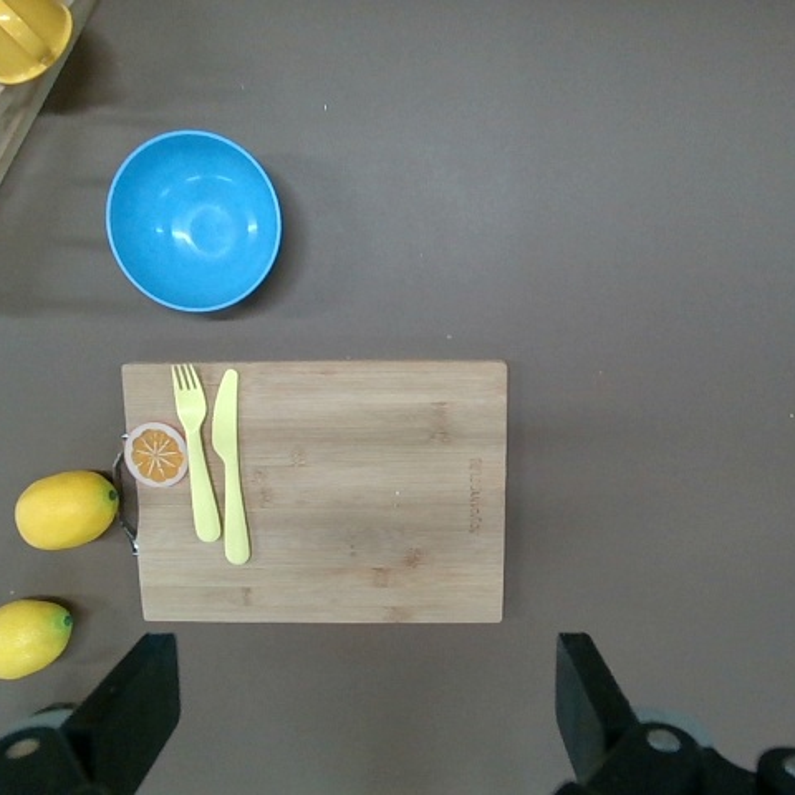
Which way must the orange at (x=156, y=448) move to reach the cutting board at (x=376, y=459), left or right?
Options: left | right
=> right
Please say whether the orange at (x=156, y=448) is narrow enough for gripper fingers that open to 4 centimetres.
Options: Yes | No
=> No
